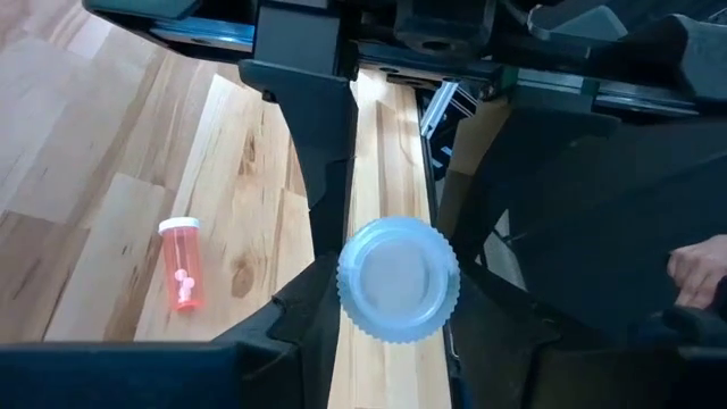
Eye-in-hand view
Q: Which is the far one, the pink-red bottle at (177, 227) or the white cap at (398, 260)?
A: The pink-red bottle, I'd say.
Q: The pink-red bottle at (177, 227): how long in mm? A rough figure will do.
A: It's 65 millimetres long.
